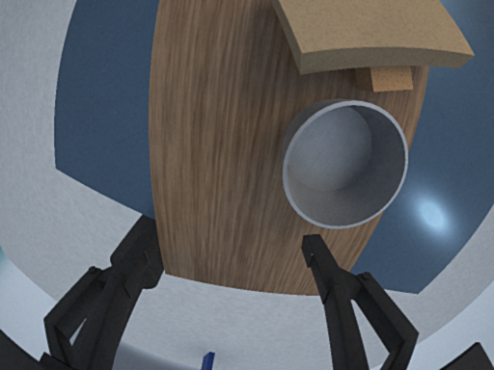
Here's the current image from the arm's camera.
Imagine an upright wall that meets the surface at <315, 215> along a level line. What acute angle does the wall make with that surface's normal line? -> About 87 deg.
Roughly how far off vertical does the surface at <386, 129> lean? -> About 3 deg.
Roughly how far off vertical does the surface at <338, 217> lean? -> About 2 deg.
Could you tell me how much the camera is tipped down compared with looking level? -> About 62 deg.
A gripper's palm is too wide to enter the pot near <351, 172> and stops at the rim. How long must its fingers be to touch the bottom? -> About 5.4 centimetres.
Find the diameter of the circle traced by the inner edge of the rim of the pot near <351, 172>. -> About 9.7 centimetres.
